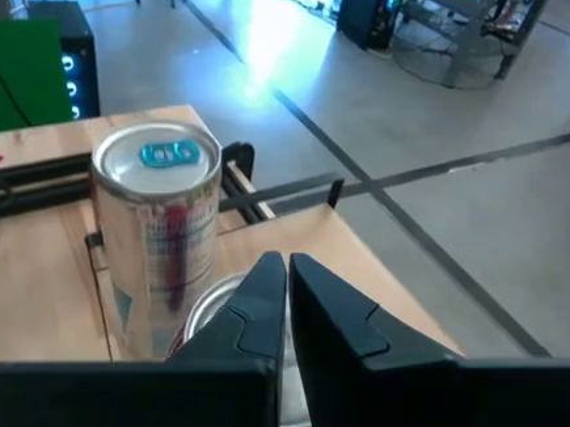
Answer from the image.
Between the spot at [530, 274] and the spot at [328, 159], what's closest to the camera?
Answer:
the spot at [530, 274]
Calculate the distance from the spot at [530, 274] to the spot at [165, 34]. (Unit: meters)
Answer:
2.76 meters
Estimate the true distance between the spot at [451, 127] and the spot at [357, 76]. (Unit: meters)
Answer:
0.76 meters
